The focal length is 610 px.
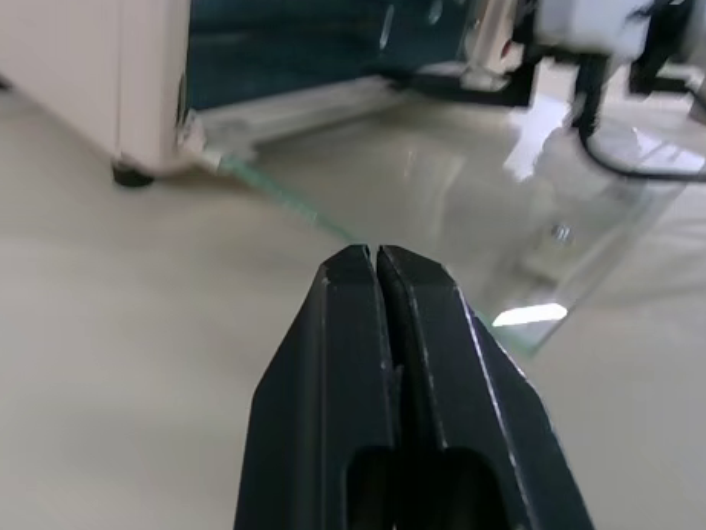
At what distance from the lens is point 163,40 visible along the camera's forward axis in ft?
0.677

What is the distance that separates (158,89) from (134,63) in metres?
0.015

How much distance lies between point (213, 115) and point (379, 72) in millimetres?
130

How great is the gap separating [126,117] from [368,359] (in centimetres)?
20.2

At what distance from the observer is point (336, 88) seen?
0.310m

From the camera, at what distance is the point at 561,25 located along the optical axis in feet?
0.859

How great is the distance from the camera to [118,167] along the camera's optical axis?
0.260 m

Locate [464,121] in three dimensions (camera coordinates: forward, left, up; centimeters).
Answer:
(41.2, -7.6, 9.9)

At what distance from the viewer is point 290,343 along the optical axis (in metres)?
0.073

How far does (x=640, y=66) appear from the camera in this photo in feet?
0.987

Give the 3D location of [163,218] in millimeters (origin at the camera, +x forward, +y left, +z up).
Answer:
(258, 82, 20)

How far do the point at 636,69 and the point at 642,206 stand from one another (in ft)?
0.279

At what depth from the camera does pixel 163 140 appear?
229 millimetres

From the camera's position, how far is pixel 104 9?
21.7 centimetres

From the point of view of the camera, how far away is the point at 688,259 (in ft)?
1.037

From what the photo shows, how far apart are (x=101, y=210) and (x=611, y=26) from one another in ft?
0.776

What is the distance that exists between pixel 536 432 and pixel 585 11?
0.246 metres

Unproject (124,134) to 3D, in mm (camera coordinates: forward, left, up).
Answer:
(237, 92, 53)
